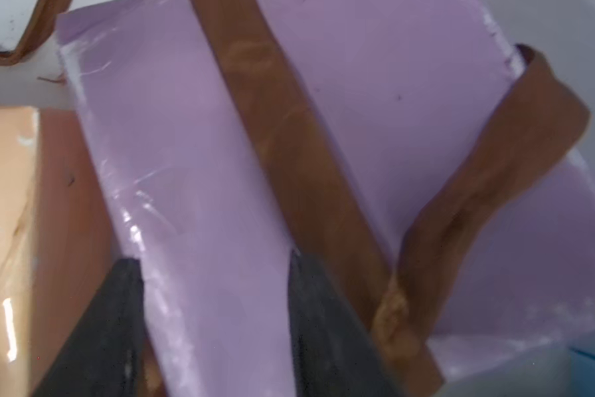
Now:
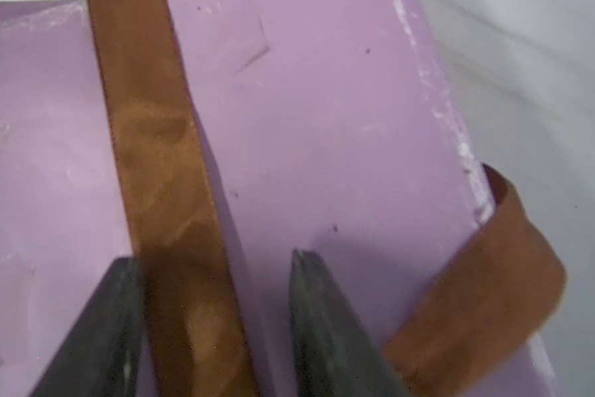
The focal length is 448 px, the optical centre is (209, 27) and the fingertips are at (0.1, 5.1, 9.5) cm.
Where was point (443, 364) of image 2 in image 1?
[496, 182]
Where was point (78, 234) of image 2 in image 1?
[210, 140]
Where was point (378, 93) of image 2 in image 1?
out of view
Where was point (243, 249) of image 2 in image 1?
[330, 128]
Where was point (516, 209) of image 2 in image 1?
[543, 67]
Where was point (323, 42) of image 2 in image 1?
out of view
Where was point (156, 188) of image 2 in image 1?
[259, 96]
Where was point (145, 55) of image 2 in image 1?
[231, 8]
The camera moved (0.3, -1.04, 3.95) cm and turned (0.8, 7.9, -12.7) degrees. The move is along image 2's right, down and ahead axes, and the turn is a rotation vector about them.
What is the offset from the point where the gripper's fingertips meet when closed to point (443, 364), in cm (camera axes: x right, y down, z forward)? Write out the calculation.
Match in image 1: (496, 182)
Lens distortion: small
Corrected for the turn = (496, 182) rotated by (-0.8, -7.9, 12.7) degrees = (379, 227)
Shift in y = 227 - 364 = -137 px
Pixels from centre = 227 - 27 = 200 px
Depth = (focal length * move down - pixels from centre * move ahead) / shift = (448 * (-1.04) - 200 * 3.95) / (-137) = (-465.92 - 790) / (-137) = -1255.92 / (-137) = 9.2 cm
Right of the camera ≈ 4.8 cm
Down from the camera ≈ 6.5 cm
From the fingertips = (right, down, depth) - fingertips = (4.8, 6.5, 9.2) - (0.1, 5.1, 9.5) = (4.7, 1.4, -0.3) cm
Between the fingers? maybe
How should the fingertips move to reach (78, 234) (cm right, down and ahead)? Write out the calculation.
Match in image 1: (210, 140)
Lens distortion: small
Corrected for the turn = (210, 140) rotated by (-0.8, -7.9, 12.7) degrees = (122, 139)
Shift in y = 139 - 234 = -95 px
Pixels from centre = 139 - 27 = 112 px
Depth = (focal length * move down - pixels from centre * move ahead) / shift = (448 * (-1.04) - 112 * 3.95) / (-95) = (-465.92 - 442.4) / (-95) = -908.32 / (-95) = 9.6 cm
Right of the camera ≈ -2.8 cm
Down from the camera ≈ 4.1 cm
From the fingertips = (right, down, depth) - fingertips = (-2.8, 4.1, 9.6) - (0.1, 5.1, 9.5) = (-2.9, -1.0, 0.1) cm
Between the fingers? maybe
